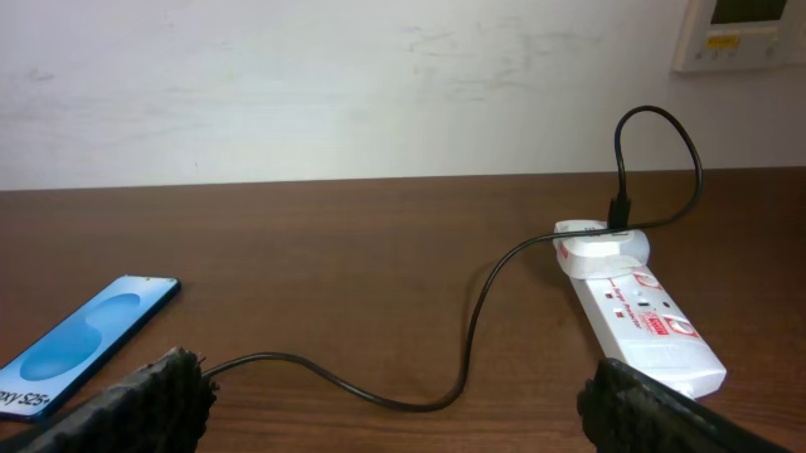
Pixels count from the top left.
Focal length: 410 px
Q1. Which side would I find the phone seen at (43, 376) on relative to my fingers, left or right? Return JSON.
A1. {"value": "left"}

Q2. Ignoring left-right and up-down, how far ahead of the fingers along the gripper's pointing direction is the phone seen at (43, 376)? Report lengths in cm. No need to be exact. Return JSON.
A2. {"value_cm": 16}

